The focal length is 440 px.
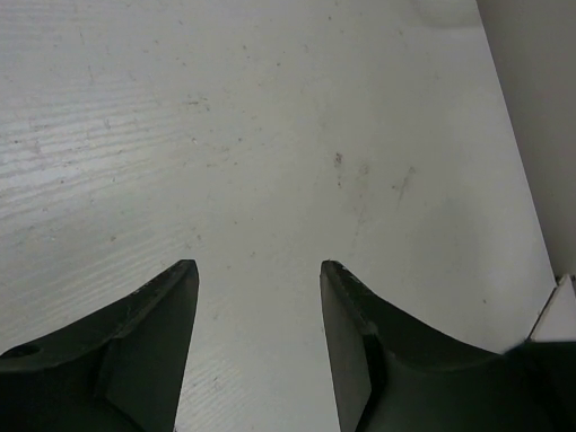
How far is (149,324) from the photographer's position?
0.096m

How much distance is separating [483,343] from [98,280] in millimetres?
377

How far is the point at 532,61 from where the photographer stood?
1.924 feet

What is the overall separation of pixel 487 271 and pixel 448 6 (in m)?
0.291

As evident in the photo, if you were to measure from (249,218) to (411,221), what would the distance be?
0.173 meters

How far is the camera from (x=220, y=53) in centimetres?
24.5

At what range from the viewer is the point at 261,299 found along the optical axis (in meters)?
0.240

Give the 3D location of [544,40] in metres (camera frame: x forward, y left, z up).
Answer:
(0.571, -0.327, 0.224)

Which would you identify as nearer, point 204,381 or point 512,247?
point 204,381

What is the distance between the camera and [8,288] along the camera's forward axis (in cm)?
15.5

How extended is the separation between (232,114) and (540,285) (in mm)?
499

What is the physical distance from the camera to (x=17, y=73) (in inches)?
6.65

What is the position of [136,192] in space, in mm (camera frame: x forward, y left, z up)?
(197, 69, 11)

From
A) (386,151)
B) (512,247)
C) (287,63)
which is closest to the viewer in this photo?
(287,63)

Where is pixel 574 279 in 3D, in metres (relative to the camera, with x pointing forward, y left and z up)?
(0.640, -0.410, -0.091)

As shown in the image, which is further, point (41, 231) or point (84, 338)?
point (41, 231)

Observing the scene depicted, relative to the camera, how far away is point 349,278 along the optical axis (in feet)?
0.399

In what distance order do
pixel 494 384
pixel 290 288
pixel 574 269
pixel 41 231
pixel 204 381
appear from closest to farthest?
pixel 494 384
pixel 41 231
pixel 204 381
pixel 290 288
pixel 574 269

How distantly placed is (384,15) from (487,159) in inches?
8.36

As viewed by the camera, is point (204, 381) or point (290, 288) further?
point (290, 288)

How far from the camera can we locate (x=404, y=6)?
0.414 metres

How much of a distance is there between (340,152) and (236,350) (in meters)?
0.155

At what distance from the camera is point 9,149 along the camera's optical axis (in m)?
0.163
